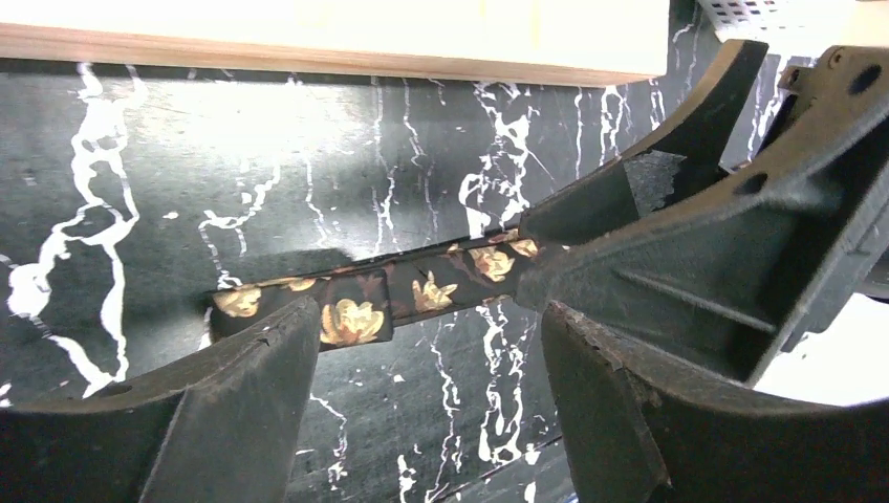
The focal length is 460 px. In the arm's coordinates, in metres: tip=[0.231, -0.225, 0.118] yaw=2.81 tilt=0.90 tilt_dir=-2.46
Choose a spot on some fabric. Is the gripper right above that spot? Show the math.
Fabric: at (399, 288)
Going straight down, the gripper lands at: (346, 275)
Offset right in the image ≈ 0.021 m
Offset up in the image ≈ -0.005 m
Image right, in the arm's axes = (cos(yaw), sin(yaw)) = (cos(2.81), sin(2.81)) = (-0.946, 0.326)
Image up, in the arm's axes = (-sin(yaw), cos(yaw)) = (-0.326, -0.946)
Move = offset right × image right + offset up × image up = 0.021 × (-0.946, 0.326) + (-0.005) × (-0.326, -0.946) = (-0.018, 0.012) m
Goal = tip + move = (0.231, -0.225) + (-0.018, 0.012) = (0.213, -0.213) m
Length of the move = √((-0.018)² + 0.012²) = 0.022 m
Lined up (within 0.02 m)? 0.022 ≥ 0.02, so no
